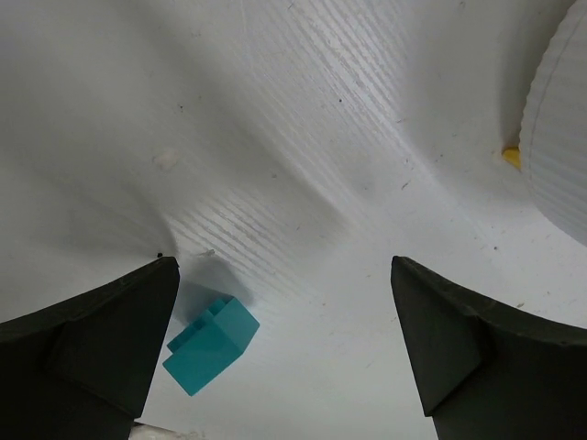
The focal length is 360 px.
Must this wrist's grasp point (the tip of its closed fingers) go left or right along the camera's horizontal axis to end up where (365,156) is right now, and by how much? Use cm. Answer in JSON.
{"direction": "right", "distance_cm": 3.6}

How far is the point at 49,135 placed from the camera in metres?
0.117

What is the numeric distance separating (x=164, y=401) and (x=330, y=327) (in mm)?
103

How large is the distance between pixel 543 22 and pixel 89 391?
0.204 m

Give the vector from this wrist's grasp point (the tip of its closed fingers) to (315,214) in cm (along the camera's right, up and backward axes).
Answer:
(1.4, 2.1, -1.3)

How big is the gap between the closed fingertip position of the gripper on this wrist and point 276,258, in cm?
2.1

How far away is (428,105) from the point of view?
5.90 inches

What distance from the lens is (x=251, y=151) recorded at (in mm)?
139

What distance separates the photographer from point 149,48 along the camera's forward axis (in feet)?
0.369

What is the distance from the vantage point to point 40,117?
11.4cm

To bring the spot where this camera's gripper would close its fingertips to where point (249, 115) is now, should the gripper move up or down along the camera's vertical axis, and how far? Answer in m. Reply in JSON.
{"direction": "up", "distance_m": 0.056}

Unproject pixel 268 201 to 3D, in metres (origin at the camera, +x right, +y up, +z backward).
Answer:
(-0.012, 0.010, -0.153)

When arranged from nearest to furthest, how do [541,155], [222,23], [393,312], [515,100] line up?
[222,23] < [541,155] < [515,100] < [393,312]

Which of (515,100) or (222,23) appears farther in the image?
(515,100)

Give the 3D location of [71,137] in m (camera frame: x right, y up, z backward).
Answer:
(-0.075, 0.029, -0.119)

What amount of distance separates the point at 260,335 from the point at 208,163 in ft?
0.335

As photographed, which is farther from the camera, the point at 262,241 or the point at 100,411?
the point at 262,241

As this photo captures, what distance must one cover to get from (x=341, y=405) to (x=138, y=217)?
0.199 meters

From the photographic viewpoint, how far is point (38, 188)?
12.5 cm

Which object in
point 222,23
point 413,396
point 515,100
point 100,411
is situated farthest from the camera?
point 413,396

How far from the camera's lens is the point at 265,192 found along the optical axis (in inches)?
5.91

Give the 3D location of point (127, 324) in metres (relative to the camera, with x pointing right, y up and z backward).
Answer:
(-0.051, -0.030, -0.108)

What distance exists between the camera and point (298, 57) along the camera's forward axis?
0.413 ft

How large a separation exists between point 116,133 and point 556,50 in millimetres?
160

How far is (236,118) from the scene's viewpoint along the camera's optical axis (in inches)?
5.16

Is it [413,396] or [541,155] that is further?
[413,396]

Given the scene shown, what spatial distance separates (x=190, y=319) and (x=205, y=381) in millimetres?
33
